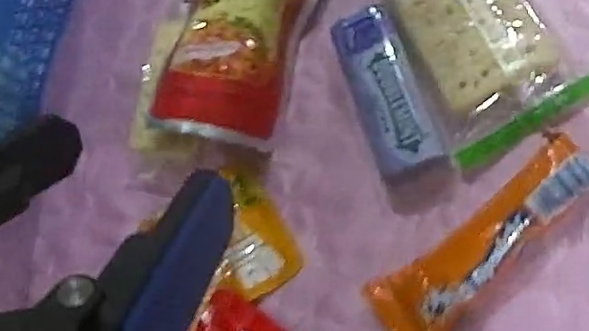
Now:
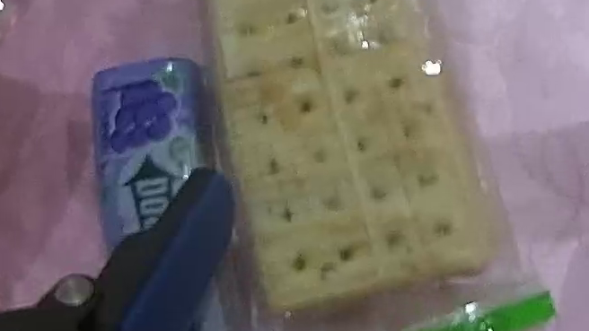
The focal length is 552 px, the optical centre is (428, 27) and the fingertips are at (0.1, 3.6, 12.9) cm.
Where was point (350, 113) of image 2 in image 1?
[472, 8]
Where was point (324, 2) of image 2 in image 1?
out of view
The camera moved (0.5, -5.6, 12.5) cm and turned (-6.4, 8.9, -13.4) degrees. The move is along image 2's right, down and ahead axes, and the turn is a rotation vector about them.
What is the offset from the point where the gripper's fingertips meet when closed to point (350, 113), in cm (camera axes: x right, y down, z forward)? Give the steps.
In image 1: (472, 8)
Lens distortion: small
With the camera's turn undone = (472, 8) rotated by (6.4, -8.9, 13.4) degrees = (397, -53)
Disparity in y = -53 − 113 = -166 px
Pixels from centre = -53 − 27 = -80 px
Depth = (focal length × move down − pixels from centre × move ahead) ÷ disparity = (552 × (-5.6) − (-80) × 12.5) ÷ (-166) = (-3091.2 − (-1000)) ÷ (-166) = -2091.2 ÷ (-166) = 12.6 cm
Right of the camera = (x − centre x) × depth ÷ focal length = (350 − 428) × 12.6 ÷ 552 = -1.8 cm
Down from the camera = (y − centre y) × depth ÷ focal length = (113 − 27) × 12.6 ÷ 552 = 2.0 cm
Offset = (right, down, depth) − fingertips = (-1.8, 2.0, 12.6) − (0.1, 3.6, 12.9) = (-1.9, -1.6, -0.3) cm
If I closed now, would that point be between the fingertips? maybe
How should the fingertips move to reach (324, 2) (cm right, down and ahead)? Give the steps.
In image 1: out of view, so can't triangulate
Depth by eye ≈ 13.6 cm
Right of the camera = (x − centre x) × depth ÷ focal length = (324 − 428) × 13.6 ÷ 552 = -2.6 cm
Down from the camera = (y − centre y) × depth ÷ focal length = (2 − 27) × 13.6 ÷ 552 = -0.6 cm
Offset = (right, down, depth) − fingertips = (-2.6, -0.6, 13.6) − (0.1, 3.6, 12.9) = (-2.7, -4.2, 0.7) cm
If I closed now, would that point be between the fingertips? no
